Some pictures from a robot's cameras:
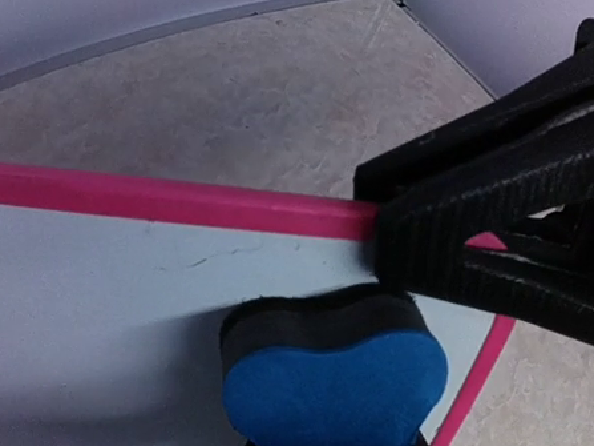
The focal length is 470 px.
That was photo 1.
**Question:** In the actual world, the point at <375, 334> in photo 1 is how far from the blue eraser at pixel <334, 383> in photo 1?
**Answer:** 0.4 inches.

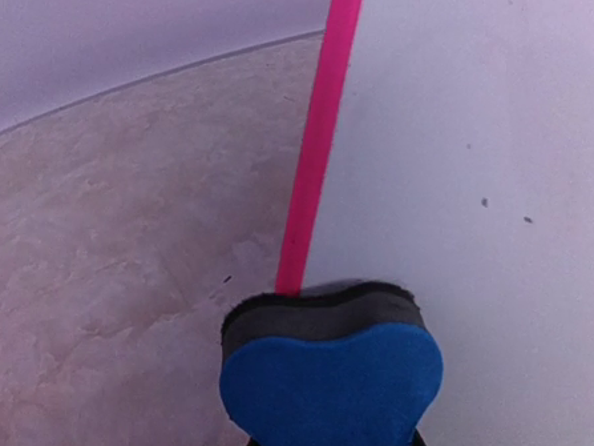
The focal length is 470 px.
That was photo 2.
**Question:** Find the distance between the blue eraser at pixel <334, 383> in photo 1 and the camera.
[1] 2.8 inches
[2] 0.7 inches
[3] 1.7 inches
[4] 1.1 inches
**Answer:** [1] 2.8 inches

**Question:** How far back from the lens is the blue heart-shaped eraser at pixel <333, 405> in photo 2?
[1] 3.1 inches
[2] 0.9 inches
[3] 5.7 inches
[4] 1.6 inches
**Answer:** [1] 3.1 inches

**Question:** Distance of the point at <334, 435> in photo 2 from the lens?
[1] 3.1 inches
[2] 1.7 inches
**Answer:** [1] 3.1 inches

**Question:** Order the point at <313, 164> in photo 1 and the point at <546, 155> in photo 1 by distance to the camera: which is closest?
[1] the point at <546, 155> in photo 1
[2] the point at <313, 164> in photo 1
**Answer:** [1] the point at <546, 155> in photo 1

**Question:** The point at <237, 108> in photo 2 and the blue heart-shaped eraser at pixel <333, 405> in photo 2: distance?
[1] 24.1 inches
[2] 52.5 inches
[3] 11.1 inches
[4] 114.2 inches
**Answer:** [3] 11.1 inches

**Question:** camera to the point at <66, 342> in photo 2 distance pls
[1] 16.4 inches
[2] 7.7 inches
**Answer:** [2] 7.7 inches

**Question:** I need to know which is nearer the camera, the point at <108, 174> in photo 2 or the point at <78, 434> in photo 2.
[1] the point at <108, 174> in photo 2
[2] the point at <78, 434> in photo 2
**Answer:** [2] the point at <78, 434> in photo 2

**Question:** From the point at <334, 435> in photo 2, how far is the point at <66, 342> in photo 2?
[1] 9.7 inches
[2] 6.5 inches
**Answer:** [2] 6.5 inches

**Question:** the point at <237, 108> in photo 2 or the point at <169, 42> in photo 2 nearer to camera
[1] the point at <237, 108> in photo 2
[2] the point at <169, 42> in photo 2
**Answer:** [1] the point at <237, 108> in photo 2

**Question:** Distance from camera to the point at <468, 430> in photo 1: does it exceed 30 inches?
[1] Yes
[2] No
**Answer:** [2] No

